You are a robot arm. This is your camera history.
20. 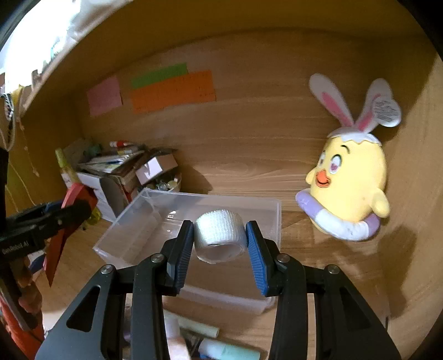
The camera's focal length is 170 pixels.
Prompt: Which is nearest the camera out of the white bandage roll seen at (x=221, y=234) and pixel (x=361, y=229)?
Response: white bandage roll seen at (x=221, y=234)

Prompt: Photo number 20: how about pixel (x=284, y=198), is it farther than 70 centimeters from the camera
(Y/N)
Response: N

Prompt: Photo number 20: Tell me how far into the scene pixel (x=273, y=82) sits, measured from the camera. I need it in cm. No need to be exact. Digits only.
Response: 26

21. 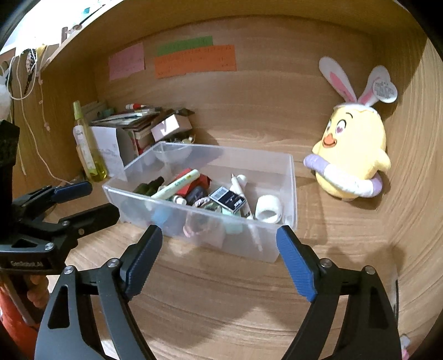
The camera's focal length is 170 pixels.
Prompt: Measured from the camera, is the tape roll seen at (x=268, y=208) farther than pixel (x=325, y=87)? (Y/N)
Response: N

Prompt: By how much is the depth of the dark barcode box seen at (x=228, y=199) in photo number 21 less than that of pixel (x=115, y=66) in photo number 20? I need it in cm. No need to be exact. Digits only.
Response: 4

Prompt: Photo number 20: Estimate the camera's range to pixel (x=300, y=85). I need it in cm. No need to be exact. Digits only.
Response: 25

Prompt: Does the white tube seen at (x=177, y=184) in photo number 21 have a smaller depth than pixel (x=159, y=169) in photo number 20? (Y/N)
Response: Y

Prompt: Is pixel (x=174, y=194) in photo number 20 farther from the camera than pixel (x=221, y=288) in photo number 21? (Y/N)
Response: Y

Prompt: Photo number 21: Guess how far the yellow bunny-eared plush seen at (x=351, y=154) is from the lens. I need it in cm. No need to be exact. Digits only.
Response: 20

